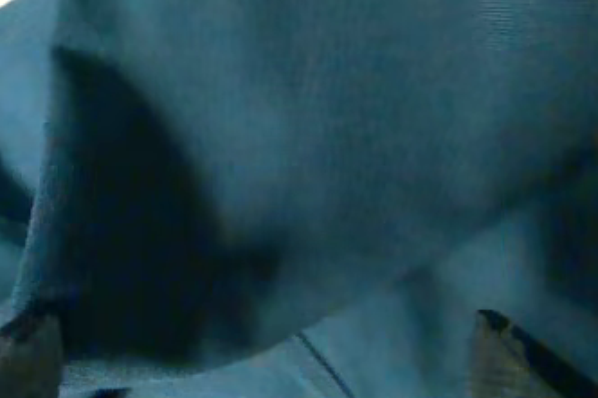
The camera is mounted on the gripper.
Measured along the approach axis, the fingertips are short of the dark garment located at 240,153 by 4 cm.
